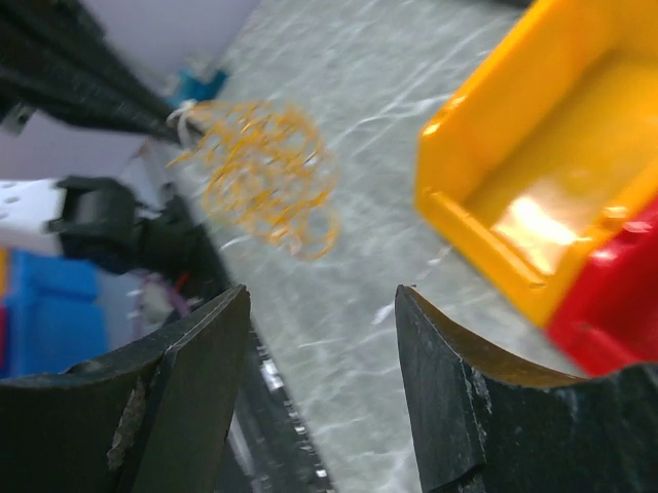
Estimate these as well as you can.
Question: Am I, at my fingertips, closer than 4 in to the yellow bin at <538, 158>?
a) Yes b) No
Answer: b

